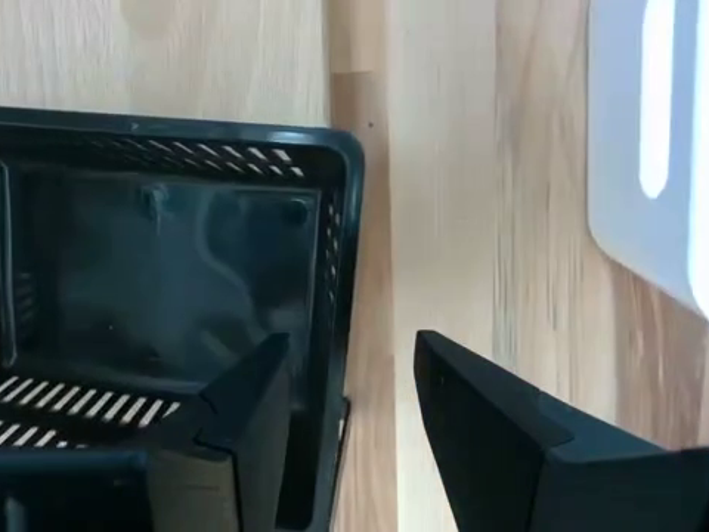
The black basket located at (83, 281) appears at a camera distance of 209 mm.
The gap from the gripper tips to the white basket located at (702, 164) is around 102 mm.
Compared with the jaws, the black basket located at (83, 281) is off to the left.
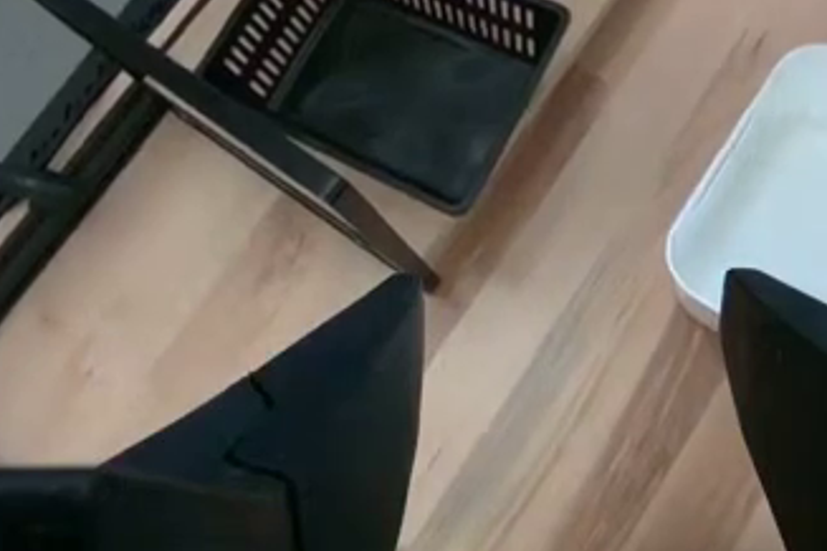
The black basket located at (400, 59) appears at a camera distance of 459 mm.
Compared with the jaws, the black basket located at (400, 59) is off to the left.
